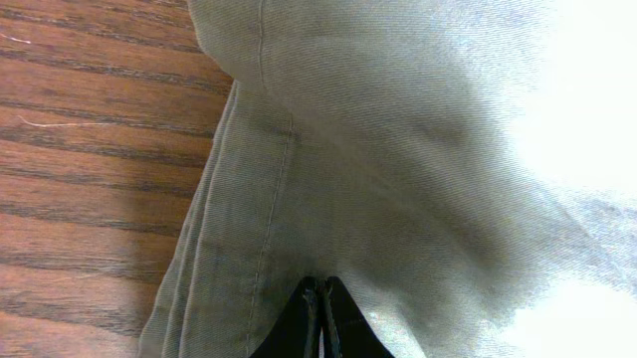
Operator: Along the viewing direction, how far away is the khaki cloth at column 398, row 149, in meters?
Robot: I'd estimate 0.098 meters.
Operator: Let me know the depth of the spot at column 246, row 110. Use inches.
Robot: It's 3.7 inches away.
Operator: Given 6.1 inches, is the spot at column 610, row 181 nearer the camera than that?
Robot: yes
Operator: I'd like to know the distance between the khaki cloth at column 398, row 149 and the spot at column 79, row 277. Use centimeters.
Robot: Best guess: 9.7 centimeters.
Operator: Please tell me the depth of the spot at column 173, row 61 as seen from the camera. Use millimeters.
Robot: The camera is 90 millimeters from the spot at column 173, row 61.
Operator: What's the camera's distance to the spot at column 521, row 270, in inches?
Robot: Around 4.3 inches.
